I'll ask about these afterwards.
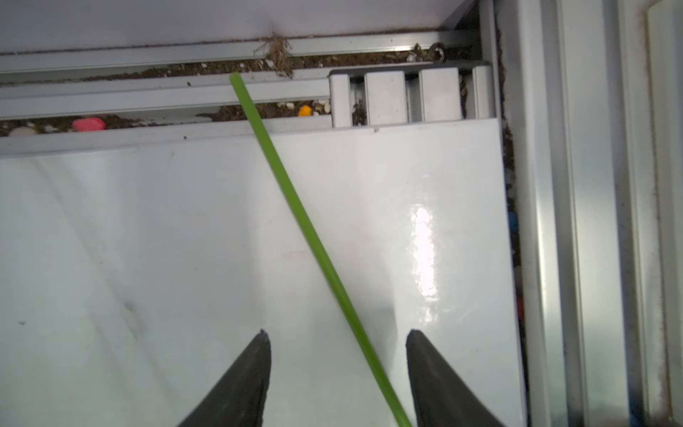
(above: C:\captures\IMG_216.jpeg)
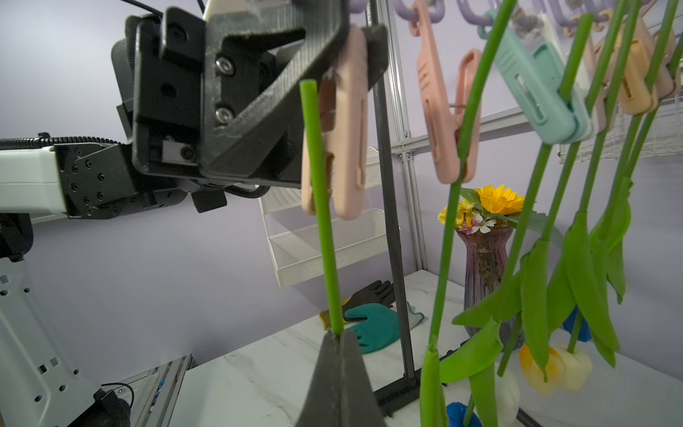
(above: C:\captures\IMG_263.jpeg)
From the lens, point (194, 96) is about 11.4 cm away.
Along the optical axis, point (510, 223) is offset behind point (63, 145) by 19.4 cm.
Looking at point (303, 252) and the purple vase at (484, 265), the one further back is point (303, 252).
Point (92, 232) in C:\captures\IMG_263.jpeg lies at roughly 52.7 cm from the camera.
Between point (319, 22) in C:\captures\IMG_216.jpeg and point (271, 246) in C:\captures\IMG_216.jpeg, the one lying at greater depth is point (319, 22) in C:\captures\IMG_216.jpeg.
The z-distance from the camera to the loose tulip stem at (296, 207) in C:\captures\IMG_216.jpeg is 10.6 cm.
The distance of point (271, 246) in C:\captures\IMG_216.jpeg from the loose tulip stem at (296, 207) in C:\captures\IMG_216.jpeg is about 2.0 cm.
